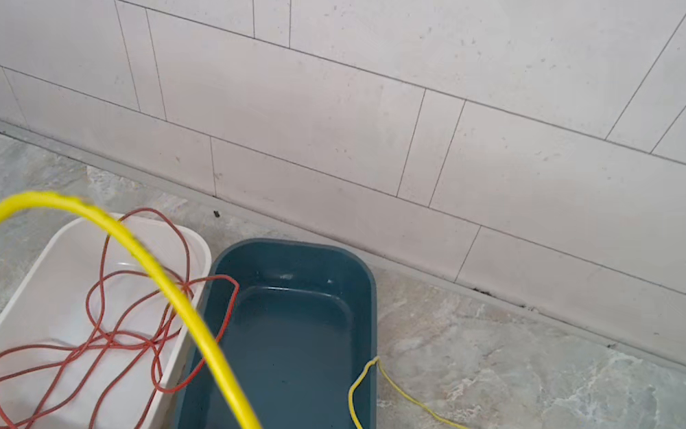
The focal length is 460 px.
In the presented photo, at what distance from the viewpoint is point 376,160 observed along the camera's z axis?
523mm

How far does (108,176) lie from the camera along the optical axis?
1.998ft

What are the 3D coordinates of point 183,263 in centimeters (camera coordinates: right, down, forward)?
(-17.6, 5.3, 49.2)

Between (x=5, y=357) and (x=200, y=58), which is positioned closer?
(x=5, y=357)

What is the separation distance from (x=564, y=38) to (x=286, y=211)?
0.347 meters

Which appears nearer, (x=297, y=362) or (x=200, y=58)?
(x=297, y=362)

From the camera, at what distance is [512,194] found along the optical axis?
0.494 m

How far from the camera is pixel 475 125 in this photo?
46.6 centimetres

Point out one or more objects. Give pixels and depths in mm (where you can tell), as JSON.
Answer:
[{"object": "yellow wire", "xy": [75, 205]}, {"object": "white tub", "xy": [9, 329], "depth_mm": 385}]

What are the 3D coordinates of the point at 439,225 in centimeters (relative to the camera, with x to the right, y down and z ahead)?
(10.8, 1.8, 54.8)

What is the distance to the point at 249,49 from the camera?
1.624ft

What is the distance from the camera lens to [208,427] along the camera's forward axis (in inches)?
15.46

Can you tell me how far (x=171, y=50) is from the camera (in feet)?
1.724

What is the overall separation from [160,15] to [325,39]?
0.179 meters

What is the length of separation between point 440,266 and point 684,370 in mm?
287

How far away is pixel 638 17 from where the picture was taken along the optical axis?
1.242ft

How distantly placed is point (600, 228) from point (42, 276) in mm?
550

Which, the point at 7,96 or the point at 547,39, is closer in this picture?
the point at 547,39
